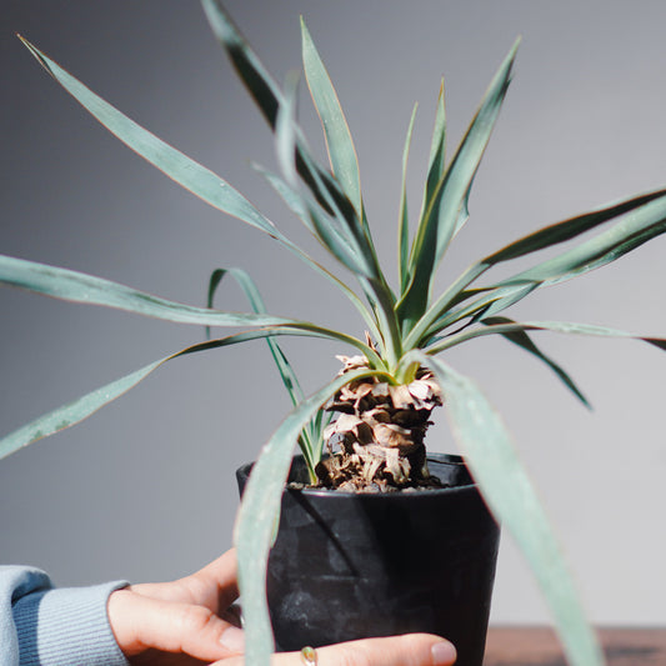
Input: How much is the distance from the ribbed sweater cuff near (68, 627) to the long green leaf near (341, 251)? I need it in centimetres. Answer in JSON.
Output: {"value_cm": 29.8}
